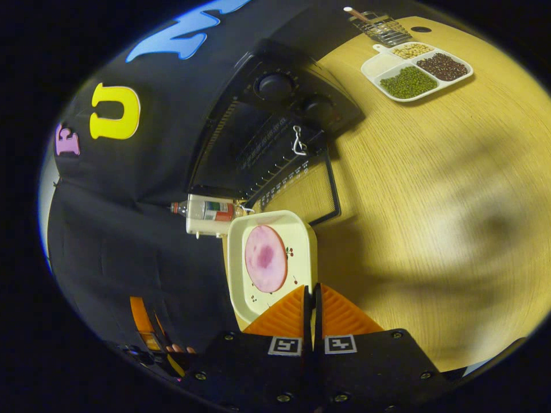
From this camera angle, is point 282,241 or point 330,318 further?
point 282,241

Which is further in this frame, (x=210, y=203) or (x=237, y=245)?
(x=210, y=203)

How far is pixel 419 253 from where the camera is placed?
134mm

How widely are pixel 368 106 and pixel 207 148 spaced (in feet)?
0.83

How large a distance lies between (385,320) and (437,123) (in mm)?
267

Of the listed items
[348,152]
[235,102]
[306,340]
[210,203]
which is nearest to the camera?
[306,340]

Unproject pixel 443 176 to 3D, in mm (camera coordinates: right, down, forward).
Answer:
(158, -35, 119)

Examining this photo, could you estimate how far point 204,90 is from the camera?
1.668 feet

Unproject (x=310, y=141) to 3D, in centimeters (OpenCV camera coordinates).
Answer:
(4.6, -10.3, 24.1)

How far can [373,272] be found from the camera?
0.18 metres

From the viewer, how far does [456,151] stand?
10.4 centimetres

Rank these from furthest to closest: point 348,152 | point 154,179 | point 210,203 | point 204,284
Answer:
point 204,284 → point 154,179 → point 210,203 → point 348,152

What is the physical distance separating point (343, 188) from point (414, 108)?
0.525 ft

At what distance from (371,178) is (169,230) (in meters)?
1.21

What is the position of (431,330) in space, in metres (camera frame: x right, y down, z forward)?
(0.150, 0.148, 0.092)

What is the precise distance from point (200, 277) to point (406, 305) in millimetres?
1151

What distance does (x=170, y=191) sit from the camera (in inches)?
34.13

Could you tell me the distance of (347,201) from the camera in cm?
22.9

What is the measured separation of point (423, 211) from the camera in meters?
0.14

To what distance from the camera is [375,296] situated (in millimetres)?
169

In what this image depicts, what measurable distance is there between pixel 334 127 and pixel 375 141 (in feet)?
0.21

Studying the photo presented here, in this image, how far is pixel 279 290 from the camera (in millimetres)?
180

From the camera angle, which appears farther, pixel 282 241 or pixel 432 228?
pixel 282 241
